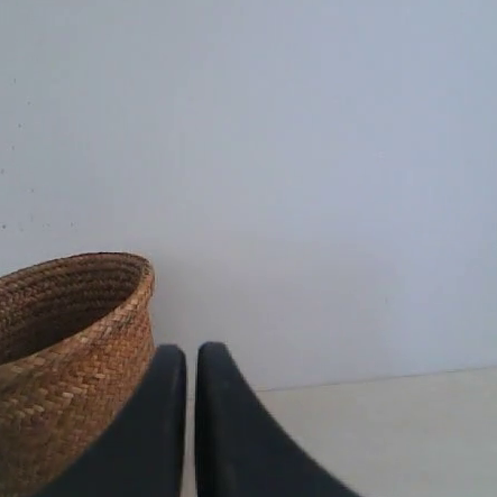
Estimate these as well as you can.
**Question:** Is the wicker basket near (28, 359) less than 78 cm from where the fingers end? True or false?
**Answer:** true

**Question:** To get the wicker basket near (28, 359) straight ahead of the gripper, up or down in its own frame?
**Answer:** down

